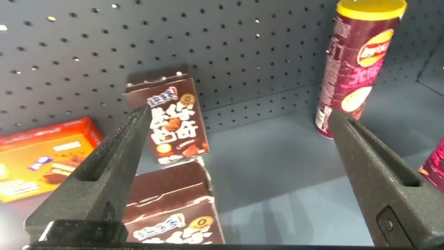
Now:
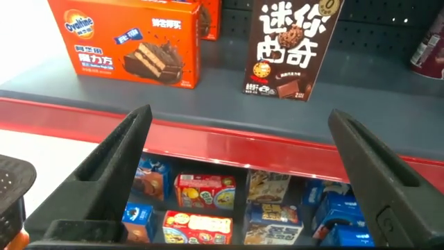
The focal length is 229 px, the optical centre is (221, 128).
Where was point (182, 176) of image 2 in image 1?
out of view
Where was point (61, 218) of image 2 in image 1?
on the gripper
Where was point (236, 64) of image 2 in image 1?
hidden
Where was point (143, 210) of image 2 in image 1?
out of view
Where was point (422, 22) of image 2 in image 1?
[313, 81]
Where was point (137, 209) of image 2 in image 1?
out of view
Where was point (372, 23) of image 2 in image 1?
[269, 96]
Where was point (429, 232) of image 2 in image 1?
on the gripper
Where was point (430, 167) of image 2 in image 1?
out of view
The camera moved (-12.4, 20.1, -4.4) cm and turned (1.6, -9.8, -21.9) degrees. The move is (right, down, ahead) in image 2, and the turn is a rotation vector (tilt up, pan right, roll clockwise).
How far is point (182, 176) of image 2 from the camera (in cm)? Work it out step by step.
Match in image 1: out of view, so can't triangulate
Depth ≈ 59.9 cm
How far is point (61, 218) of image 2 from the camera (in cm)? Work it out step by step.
Match in image 1: it moves with the camera, so can't triangulate
Depth ≈ 6.3 cm
